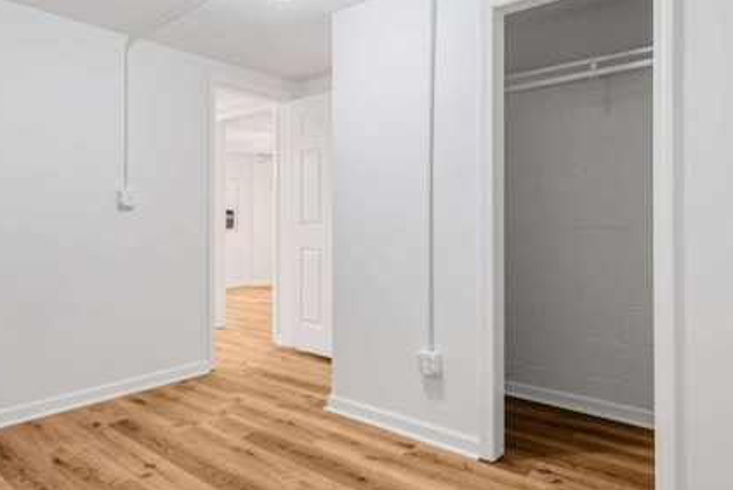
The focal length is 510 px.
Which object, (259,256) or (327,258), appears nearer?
(327,258)

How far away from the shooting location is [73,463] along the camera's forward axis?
2254mm

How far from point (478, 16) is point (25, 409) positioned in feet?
10.4

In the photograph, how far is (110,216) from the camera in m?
3.13

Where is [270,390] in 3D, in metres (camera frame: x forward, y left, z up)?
(3.40, 0.65, -0.96)

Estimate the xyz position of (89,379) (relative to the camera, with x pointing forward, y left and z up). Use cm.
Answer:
(304, 173, -84)

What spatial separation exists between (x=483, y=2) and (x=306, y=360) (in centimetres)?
289

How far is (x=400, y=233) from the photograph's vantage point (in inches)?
108

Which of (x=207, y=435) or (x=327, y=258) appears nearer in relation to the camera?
(x=207, y=435)

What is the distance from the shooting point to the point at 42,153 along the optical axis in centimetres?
277

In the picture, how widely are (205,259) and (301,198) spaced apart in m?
1.06

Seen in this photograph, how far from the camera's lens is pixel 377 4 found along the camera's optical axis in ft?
9.22

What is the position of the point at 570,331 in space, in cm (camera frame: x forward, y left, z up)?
(331, -122, -52)

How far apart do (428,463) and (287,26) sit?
8.52 feet

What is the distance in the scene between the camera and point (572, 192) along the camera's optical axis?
10.7 ft

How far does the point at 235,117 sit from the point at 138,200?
2.96 meters

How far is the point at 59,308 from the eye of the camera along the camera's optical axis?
9.50ft

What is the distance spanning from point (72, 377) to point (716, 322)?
321 cm

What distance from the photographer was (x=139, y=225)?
3.29 meters

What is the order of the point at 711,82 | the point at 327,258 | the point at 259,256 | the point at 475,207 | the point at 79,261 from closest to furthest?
the point at 711,82, the point at 475,207, the point at 79,261, the point at 327,258, the point at 259,256

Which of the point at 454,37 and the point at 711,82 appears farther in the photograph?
the point at 454,37

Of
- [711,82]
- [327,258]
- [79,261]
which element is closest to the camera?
[711,82]

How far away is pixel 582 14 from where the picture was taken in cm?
313
